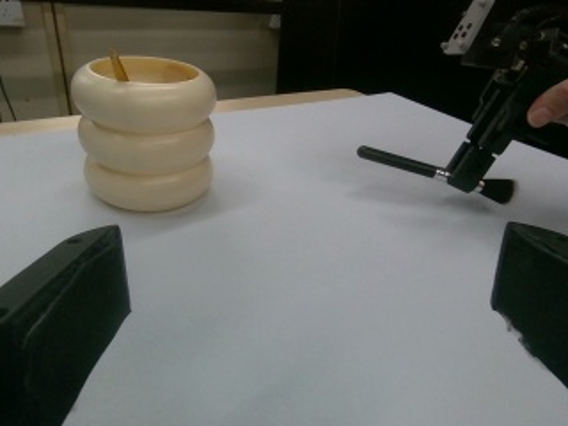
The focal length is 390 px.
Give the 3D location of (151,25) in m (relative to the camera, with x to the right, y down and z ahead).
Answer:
(-0.510, -0.721, 1.456)

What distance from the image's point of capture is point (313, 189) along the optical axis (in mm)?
368

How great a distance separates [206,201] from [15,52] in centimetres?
126.5

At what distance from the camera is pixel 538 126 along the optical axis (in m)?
0.29

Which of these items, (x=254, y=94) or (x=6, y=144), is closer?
(x=6, y=144)

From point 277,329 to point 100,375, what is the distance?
0.10m

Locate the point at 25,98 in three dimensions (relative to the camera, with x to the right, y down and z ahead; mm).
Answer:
(-874, -387, 1262)

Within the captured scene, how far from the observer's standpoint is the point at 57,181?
12.49 inches

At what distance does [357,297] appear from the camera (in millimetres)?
253

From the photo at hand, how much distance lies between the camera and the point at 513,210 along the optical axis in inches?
15.24

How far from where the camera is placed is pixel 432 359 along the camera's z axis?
219 mm

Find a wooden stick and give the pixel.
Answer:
(116, 66)

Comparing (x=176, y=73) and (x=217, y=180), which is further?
(x=217, y=180)

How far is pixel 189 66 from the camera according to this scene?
11.97 inches

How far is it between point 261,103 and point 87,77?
399mm

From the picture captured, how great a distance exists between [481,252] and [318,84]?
1.41 meters

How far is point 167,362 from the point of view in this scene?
0.19 meters
